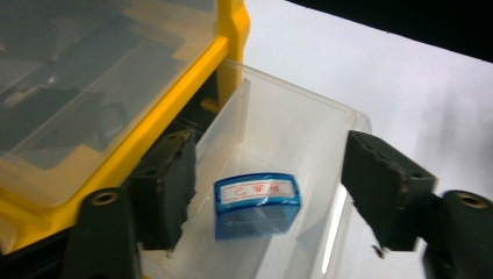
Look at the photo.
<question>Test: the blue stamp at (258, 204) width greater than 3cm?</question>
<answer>yes</answer>
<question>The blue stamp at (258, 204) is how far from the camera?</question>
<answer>about 13.0cm</answer>
